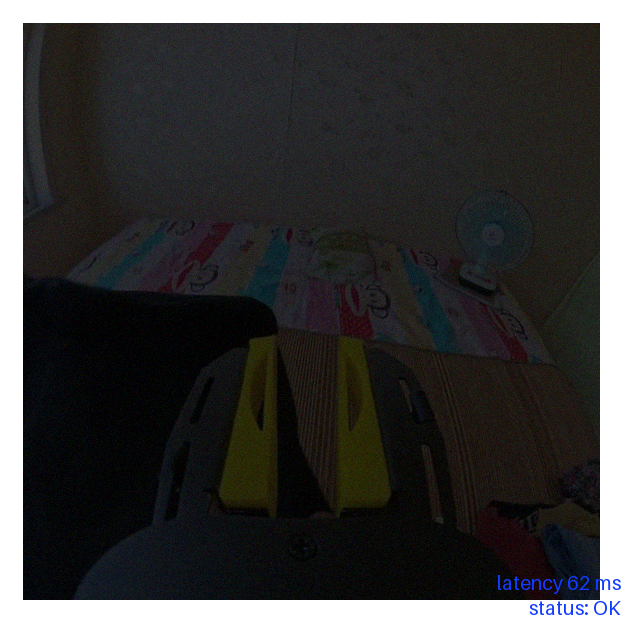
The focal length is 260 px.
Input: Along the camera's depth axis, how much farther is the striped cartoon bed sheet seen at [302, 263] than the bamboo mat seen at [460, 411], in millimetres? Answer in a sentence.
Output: The front-to-back separation from the bamboo mat seen at [460, 411] back to the striped cartoon bed sheet seen at [302, 263] is 561 mm.
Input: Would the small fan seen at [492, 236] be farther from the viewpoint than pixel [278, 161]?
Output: No
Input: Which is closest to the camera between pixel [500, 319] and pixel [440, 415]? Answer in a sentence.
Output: Comparing pixel [500, 319] and pixel [440, 415], the smaller distance from the camera belongs to pixel [440, 415].
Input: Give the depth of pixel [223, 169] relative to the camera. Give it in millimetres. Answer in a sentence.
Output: The estimated depth of pixel [223, 169] from the camera is 1338 mm.
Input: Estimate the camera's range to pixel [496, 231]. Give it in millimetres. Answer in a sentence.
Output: Pixel [496, 231] appears at a camera distance of 1080 mm.
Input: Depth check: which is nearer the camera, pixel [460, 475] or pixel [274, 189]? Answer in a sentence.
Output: In the depth comparison of pixel [460, 475] and pixel [274, 189], the closer one is pixel [460, 475].
